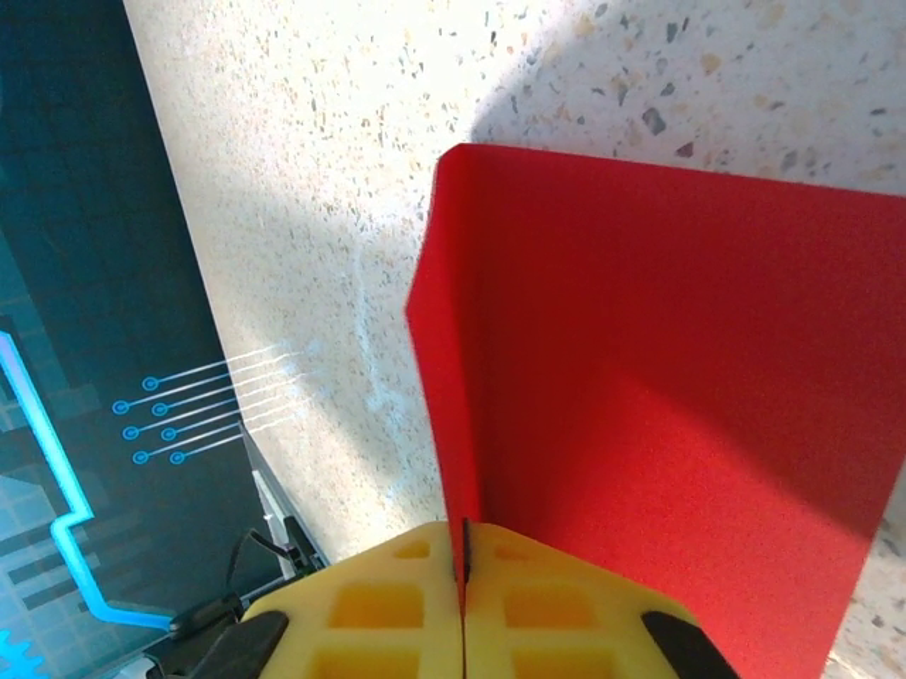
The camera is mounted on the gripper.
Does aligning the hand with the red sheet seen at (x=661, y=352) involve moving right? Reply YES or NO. YES
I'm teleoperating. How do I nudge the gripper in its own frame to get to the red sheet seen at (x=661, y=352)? right by 3.4 cm, up by 2.9 cm, forward by 1.7 cm
